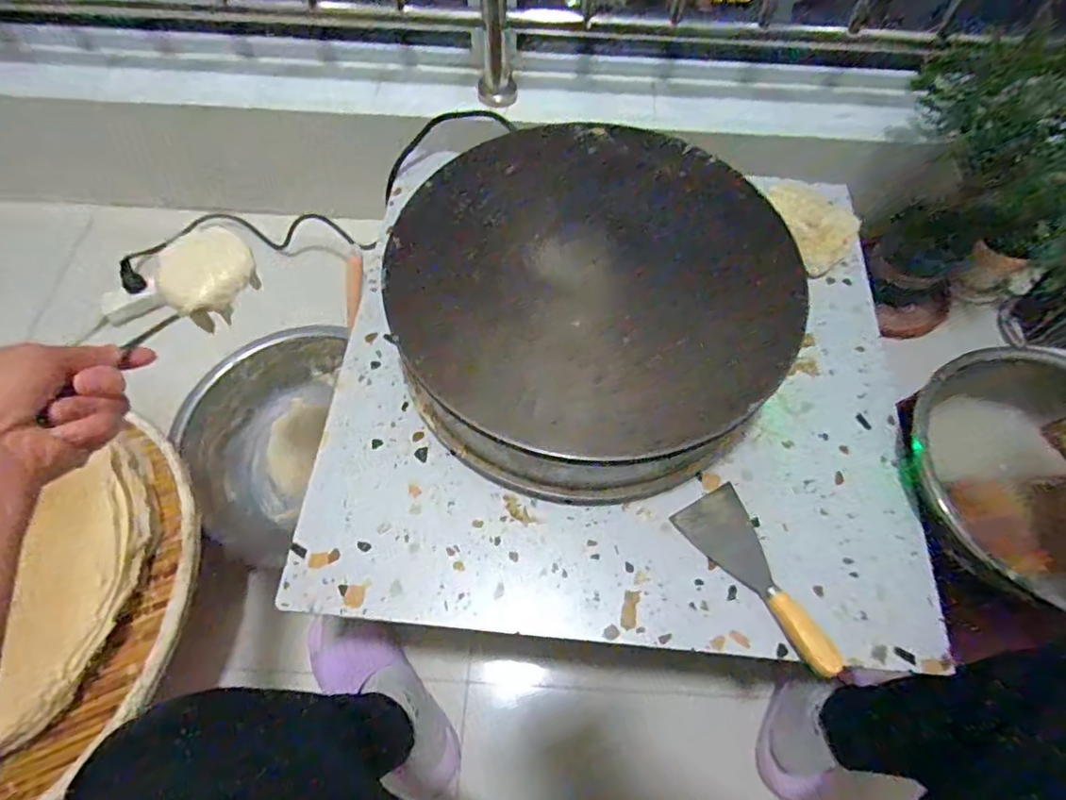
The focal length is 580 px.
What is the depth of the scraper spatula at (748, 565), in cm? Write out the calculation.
Edge pixels: (708, 493), (827, 678)
Real size ≈ 19.9 cm
Size in pixels = √((827 - 708)² + (678 - 493)²) = 220 px
Distance = focal length · real size / size in pixels = 580 · 19.9 / 220 = 52.5 cm
